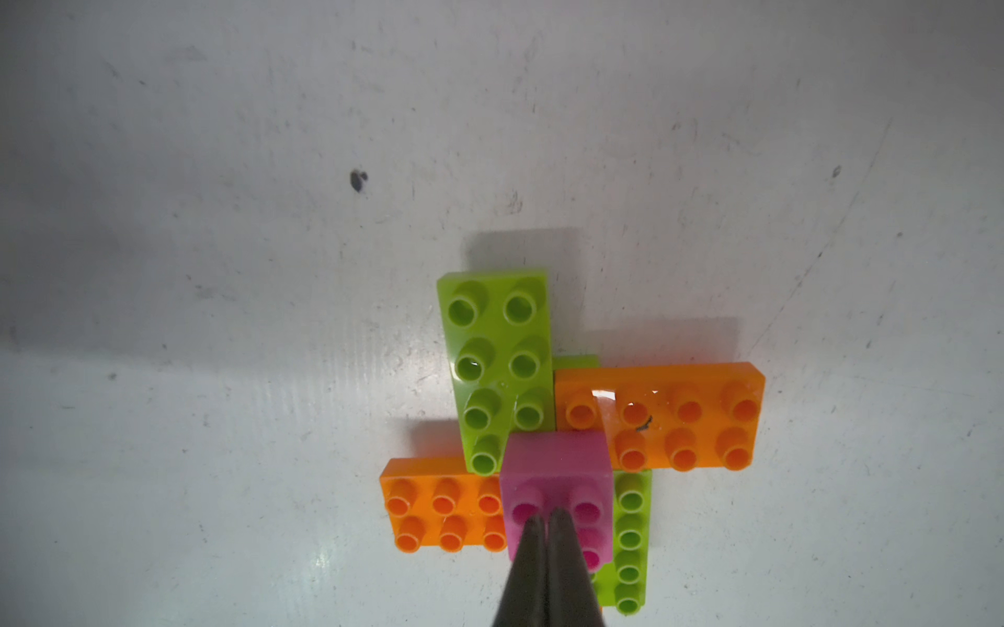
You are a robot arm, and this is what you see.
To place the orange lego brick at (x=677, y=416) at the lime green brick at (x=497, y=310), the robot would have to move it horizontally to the left in the image.
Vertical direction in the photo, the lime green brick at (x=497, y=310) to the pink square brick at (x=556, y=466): down.
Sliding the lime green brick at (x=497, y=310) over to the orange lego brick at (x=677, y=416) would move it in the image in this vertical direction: down.
